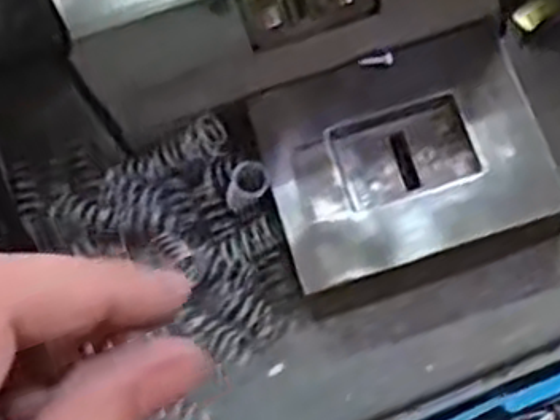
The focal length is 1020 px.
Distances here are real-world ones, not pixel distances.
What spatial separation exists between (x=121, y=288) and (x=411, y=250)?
0.369 ft

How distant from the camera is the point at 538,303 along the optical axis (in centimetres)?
30.3

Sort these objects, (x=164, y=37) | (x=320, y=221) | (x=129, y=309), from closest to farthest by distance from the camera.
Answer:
(x=129, y=309)
(x=164, y=37)
(x=320, y=221)

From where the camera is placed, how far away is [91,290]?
0.194 meters

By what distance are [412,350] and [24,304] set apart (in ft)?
0.482

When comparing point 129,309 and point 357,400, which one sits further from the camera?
point 357,400

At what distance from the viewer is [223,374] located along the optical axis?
30.2 cm

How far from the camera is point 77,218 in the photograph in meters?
0.323

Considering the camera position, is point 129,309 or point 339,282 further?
point 339,282

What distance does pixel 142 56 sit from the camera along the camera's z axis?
0.274 m

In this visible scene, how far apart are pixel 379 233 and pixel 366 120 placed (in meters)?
0.037

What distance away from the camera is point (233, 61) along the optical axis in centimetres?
28.9

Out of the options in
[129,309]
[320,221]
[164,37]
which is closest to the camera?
[129,309]

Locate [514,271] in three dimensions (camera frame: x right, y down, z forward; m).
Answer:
(0.072, 0.019, 0.308)

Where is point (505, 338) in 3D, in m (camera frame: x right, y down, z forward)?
(0.067, 0.038, 0.301)

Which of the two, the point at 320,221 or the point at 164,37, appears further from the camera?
the point at 320,221

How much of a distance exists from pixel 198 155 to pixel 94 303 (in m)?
0.131

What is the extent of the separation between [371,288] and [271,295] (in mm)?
32

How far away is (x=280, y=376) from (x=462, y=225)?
0.227 ft

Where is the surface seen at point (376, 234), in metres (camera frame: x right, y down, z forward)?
(0.028, 0.007, 0.293)

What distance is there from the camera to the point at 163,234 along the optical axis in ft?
1.033

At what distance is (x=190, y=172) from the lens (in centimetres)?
32.0

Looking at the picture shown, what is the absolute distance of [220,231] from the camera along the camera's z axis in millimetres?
311
